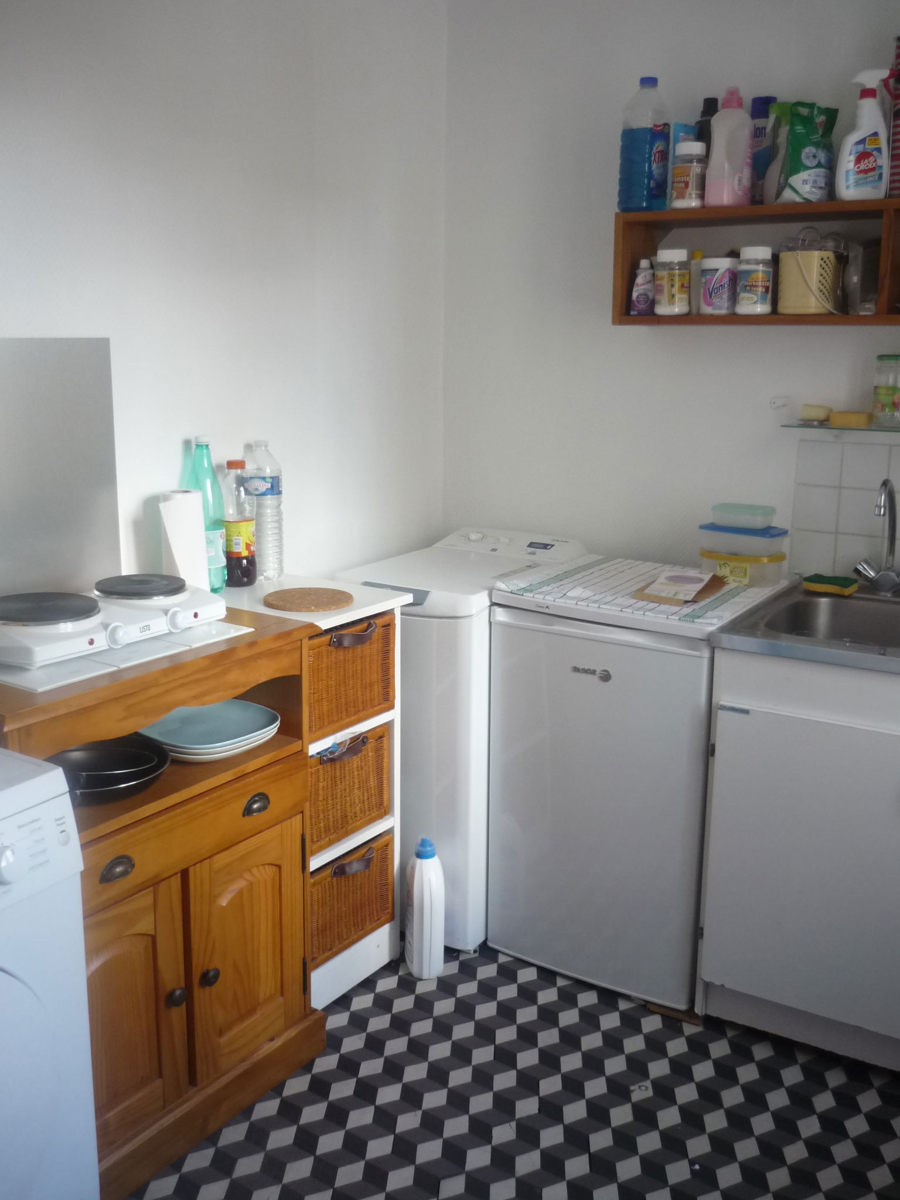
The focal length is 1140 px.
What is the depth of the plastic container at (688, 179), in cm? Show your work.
Edges: (690, 141), (687, 208)
True span: about 16.0 cm
Span in pixels = sqrt((690 - 687)^2 + (208 - 141)^2) = 67 px
Depth = focal length * true span / span in pixels = 1140 * 16.0 / 67 = 272.2 cm
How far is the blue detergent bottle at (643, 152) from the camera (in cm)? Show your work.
Edges: (648, 76), (642, 211)
True span: about 32.4 cm
Span in pixels = sqrt((648 - 642)^2 + (211 - 76)^2) = 135 px
Depth = focal length * true span / span in pixels = 1140 * 32.4 / 135 = 273.6 cm
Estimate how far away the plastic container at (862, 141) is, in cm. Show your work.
Edges: (863, 73), (862, 200)
True span: about 27.4 cm
Span in pixels = sqrt((863 - 862)^2 + (200 - 73)^2) = 127 px
Depth = focal length * true span / span in pixels = 1140 * 27.4 / 127 = 246.0 cm
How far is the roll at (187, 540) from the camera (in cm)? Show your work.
Edges: (181, 490), (189, 585)
True span: about 20.8 cm
Span in pixels = sqrt((189 - 181)^2 + (585 - 490)^2) = 95 px
Depth = focal length * true span / span in pixels = 1140 * 20.8 / 95 = 249.6 cm
